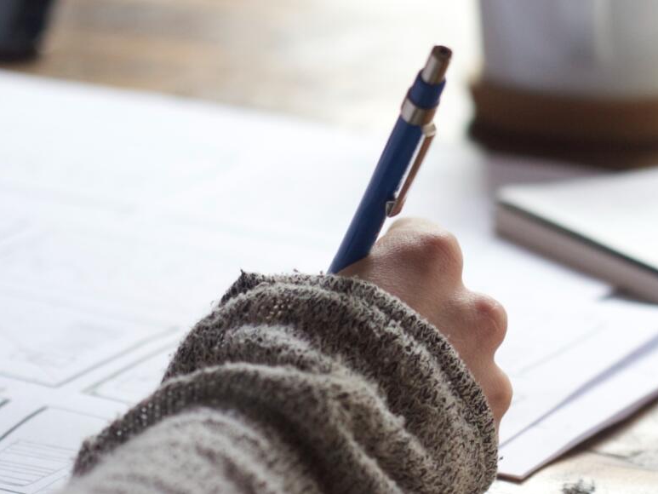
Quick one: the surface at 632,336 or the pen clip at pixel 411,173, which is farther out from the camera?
Farther: the surface at 632,336
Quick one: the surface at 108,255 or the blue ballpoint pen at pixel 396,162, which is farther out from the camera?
Farther: the surface at 108,255
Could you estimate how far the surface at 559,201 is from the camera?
About 87.4 cm.
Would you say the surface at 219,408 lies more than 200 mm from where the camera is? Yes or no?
Yes
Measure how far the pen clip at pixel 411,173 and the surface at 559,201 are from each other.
About 23.9 cm apart.
